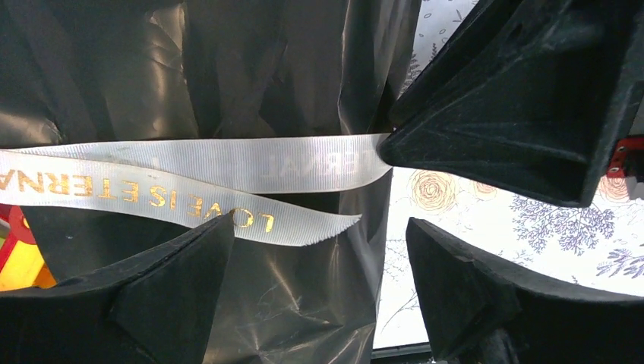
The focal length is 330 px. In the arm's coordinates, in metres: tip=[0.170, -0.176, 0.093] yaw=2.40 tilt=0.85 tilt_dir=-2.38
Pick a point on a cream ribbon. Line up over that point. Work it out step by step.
Cream ribbon: at (190, 171)
Spot straight below the gripper: (318, 225)
Offset right in the picture ≈ -0.057 m
Offset up in the picture ≈ 0.025 m
Picture right, in the arm's axes = (cos(yaw), sin(yaw)) = (cos(2.40), sin(2.40)) = (-0.737, 0.675)
Picture up, in the arm's axes = (-sin(yaw), cos(yaw)) = (-0.675, -0.737)
Move = offset right * picture right + offset up * picture up = -0.057 * (-0.737, 0.675) + 0.025 * (-0.675, -0.737) = (0.025, -0.057) m
Goal = tip + move = (0.170, -0.176) + (0.025, -0.057) = (0.195, -0.233) m
Distance to move = sqrt(0.025^2 + (-0.057)^2) = 0.062 m
Lined up to begin with (within 0.02 m)? 0.062 >= 0.02, so no
